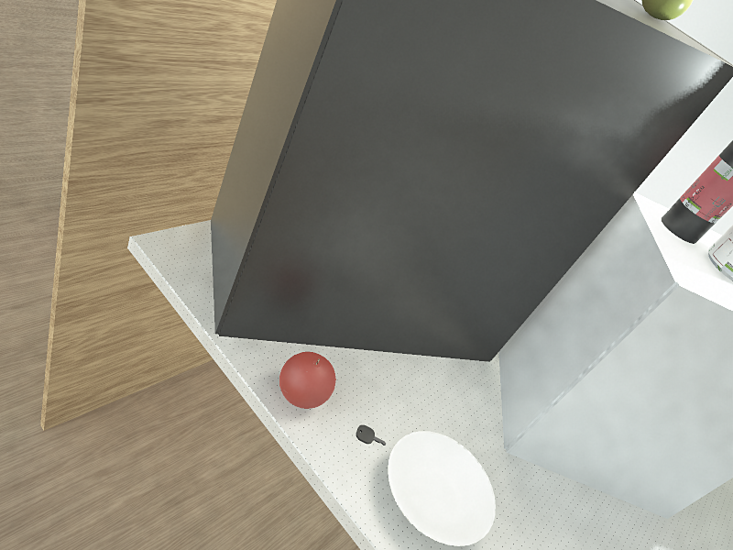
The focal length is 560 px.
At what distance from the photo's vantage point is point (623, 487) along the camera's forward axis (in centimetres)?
93.1

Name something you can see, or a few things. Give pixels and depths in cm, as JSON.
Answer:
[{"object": "bowl", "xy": [441, 489], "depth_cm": 81.4}, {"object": "key", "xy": [367, 435], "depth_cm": 83.1}]

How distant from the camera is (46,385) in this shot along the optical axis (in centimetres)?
139.7

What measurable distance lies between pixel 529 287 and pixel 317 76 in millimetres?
523

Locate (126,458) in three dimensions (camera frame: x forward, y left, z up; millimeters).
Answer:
(1544, 658, -504)

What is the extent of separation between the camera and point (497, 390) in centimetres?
102.6

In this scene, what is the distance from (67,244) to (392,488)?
31.74 inches

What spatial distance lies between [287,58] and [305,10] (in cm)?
6.6

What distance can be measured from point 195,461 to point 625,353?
127.3 centimetres

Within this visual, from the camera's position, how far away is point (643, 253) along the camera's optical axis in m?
0.784

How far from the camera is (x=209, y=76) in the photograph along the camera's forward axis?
1069 millimetres

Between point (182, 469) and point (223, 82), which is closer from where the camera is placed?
point (223, 82)

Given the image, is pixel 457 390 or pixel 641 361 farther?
pixel 457 390

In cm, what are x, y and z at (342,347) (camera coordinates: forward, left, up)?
(94.5, 4.1, -12.2)

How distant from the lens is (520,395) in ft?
3.116

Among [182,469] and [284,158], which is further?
[182,469]

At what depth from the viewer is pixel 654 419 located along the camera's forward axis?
0.830 meters

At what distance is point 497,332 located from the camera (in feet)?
3.322
